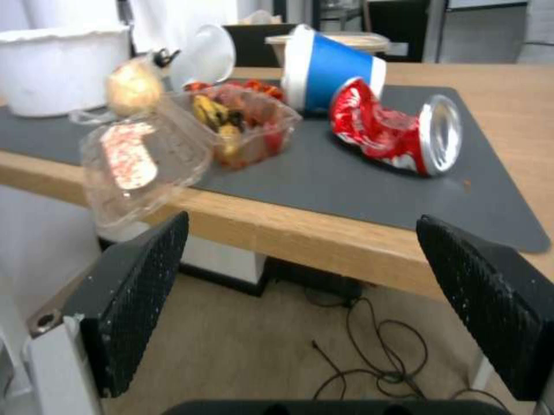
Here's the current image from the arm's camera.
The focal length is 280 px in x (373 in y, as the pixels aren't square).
Looking at this photo, what's the depth of the surface at [273, 80]? -> The camera depth at the surface at [273, 80] is 588 mm.
Looking at this photo, what's the depth of the surface at [369, 383]? -> The camera depth at the surface at [369, 383] is 906 mm.
Looking at this photo, what's the depth of the surface at [468, 87]? -> The camera depth at the surface at [468, 87] is 462 mm.
Looking at this photo, what's the depth of the surface at [485, 249]? -> The camera depth at the surface at [485, 249] is 87 mm.
Looking at this photo, what's the depth of the surface at [480, 98]? -> The camera depth at the surface at [480, 98] is 413 mm.
Looking at this photo, what's the depth of the surface at [184, 370]? -> The camera depth at the surface at [184, 370] is 962 mm.
